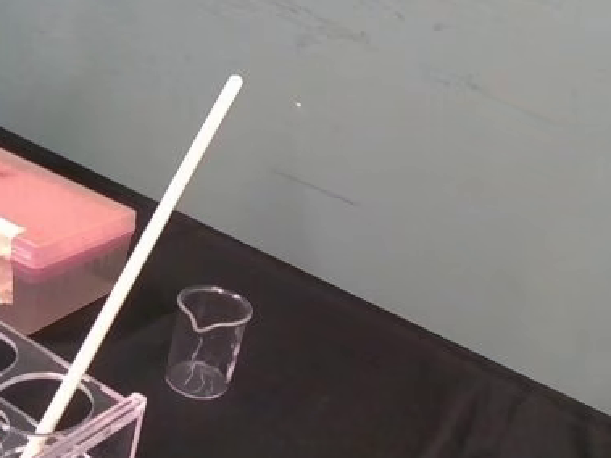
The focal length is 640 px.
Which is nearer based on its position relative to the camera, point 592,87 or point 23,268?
point 23,268

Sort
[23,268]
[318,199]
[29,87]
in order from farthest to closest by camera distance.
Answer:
1. [29,87]
2. [318,199]
3. [23,268]

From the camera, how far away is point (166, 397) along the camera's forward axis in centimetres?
33.5

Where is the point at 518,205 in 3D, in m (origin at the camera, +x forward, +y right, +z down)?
(0.700, 0.239, -0.026)

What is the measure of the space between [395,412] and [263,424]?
0.286 feet

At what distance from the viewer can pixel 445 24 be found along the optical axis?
0.69 m

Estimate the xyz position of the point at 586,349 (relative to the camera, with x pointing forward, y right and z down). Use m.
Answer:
(0.704, 0.326, 0.139)

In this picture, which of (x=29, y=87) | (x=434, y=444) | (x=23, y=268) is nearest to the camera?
(x=23, y=268)

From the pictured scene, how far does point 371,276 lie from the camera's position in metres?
0.79

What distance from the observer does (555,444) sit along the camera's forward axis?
1.280ft

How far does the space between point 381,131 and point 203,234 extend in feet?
0.99

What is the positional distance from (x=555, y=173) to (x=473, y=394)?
1.142ft

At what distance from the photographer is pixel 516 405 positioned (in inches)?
16.49

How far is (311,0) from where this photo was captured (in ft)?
2.44

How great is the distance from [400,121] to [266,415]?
46.8cm

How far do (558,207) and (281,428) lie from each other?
18.53 inches

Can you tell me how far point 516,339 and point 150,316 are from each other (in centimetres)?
49.1

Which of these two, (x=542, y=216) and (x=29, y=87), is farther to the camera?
(x=29, y=87)

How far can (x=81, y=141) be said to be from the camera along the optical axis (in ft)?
3.04

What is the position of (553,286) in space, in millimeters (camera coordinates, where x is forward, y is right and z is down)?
(703, 284, 65)

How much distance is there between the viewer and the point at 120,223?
0.38 m

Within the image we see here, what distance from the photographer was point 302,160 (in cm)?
79.5

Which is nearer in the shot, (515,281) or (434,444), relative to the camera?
(434,444)
